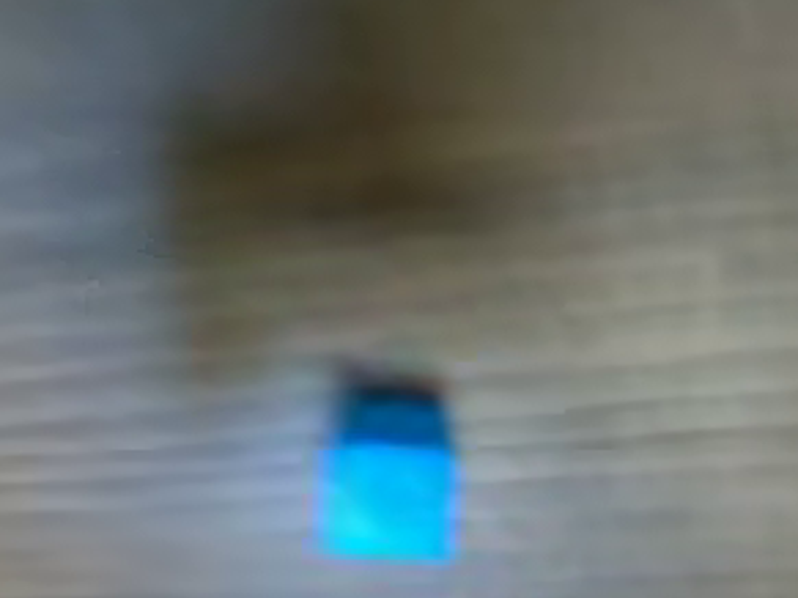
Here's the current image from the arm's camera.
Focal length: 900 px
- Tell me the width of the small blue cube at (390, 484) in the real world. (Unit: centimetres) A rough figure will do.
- Width-wise, the small blue cube at (390, 484) comes in at 3 centimeters.
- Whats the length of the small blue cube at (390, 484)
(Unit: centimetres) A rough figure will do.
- The length of the small blue cube at (390, 484) is about 4 centimeters.
